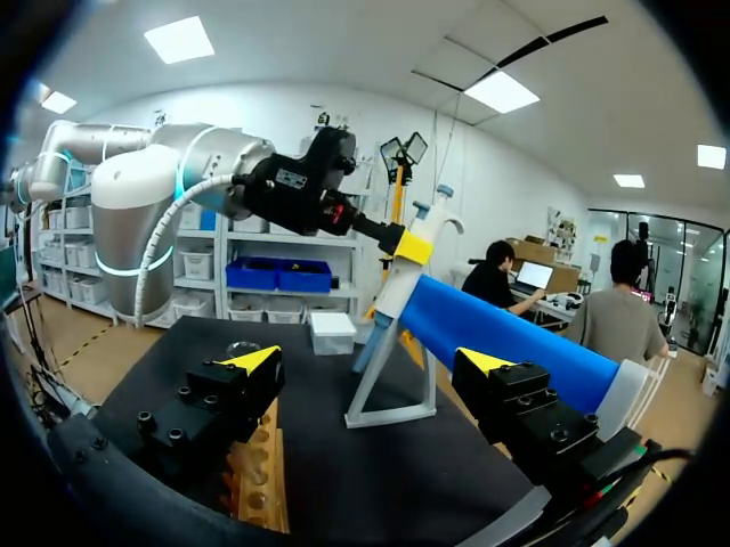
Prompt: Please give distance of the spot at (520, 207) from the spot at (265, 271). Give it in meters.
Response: 3.431

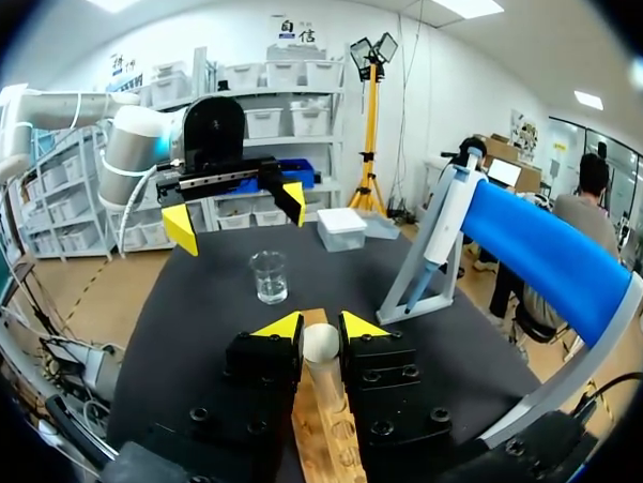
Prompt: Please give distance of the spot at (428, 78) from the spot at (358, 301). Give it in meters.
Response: 2.861

